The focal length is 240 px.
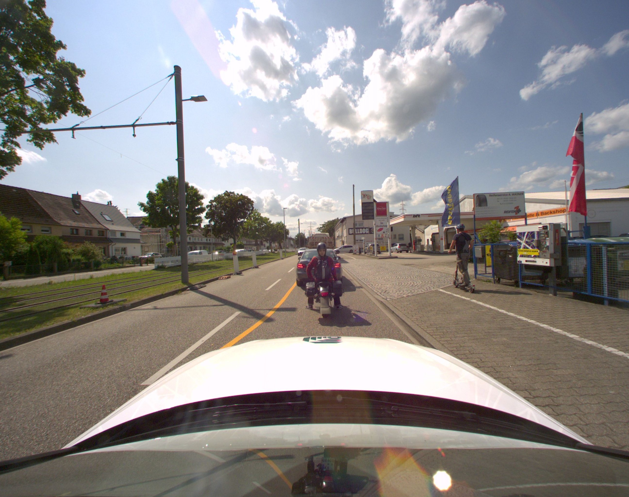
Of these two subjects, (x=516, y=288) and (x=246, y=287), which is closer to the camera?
(x=516, y=288)

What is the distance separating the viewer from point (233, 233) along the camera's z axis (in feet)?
132

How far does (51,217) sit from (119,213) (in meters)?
13.3

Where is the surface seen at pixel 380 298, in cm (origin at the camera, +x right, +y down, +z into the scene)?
(172, 141, 662)

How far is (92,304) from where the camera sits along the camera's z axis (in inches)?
276

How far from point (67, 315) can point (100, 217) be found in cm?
4442

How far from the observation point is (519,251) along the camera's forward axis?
21.3ft

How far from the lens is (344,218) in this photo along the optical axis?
51387mm

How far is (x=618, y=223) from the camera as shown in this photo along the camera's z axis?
68.7ft

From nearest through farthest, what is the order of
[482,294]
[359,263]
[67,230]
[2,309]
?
[482,294] → [2,309] → [359,263] → [67,230]

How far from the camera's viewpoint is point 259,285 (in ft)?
32.1

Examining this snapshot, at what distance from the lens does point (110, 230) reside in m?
37.4

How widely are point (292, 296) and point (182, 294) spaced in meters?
4.71

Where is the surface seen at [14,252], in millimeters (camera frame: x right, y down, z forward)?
(-28148, 442, 21756)

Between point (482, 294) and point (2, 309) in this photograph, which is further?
point (2, 309)

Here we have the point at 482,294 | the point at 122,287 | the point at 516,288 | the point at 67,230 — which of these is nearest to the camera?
the point at 482,294

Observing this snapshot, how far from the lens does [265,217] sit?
208 ft

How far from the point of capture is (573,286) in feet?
17.8

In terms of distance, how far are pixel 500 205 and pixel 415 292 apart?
17.0 ft

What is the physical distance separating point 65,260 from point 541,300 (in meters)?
32.6

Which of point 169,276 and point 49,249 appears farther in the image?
point 49,249

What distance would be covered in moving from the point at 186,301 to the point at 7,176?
13306 mm

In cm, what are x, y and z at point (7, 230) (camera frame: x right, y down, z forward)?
(-2817, -151, 2126)
